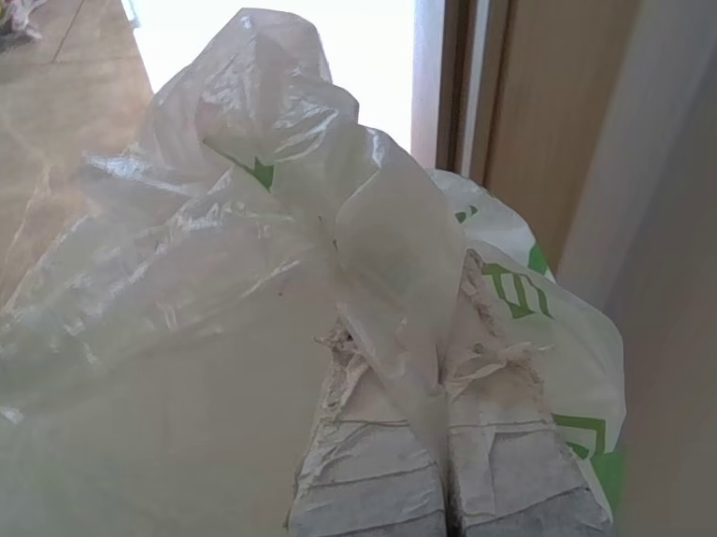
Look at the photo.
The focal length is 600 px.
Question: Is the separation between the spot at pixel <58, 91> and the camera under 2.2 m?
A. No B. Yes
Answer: B

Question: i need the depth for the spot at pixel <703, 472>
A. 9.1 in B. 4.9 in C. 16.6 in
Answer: C

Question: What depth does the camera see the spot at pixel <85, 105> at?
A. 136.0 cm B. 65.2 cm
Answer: A

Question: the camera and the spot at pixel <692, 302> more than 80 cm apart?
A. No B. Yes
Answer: A

